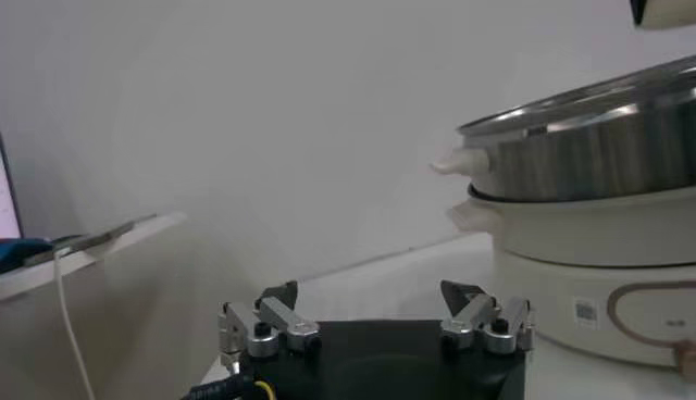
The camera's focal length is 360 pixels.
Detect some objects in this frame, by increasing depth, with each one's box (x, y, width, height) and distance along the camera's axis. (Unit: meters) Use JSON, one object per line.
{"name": "stainless steel steamer pot", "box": [433, 57, 263, 145], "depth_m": 0.232}
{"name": "white electric cooker", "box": [433, 57, 263, 322], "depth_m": 0.260}
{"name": "blue object", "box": [0, 239, 53, 34], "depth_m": 0.403}
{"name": "monitor", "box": [0, 136, 22, 103], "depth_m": 0.641}

